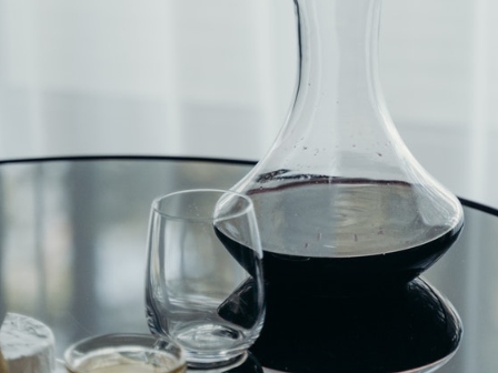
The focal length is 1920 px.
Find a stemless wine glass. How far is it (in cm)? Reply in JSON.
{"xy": [206, 275], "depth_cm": 127.4}
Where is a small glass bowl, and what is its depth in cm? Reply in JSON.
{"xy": [125, 371], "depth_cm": 121.3}
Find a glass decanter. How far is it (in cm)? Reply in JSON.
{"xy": [344, 121], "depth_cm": 138.2}
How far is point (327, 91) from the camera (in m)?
1.382
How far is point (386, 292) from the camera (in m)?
1.390
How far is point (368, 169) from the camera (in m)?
1.387
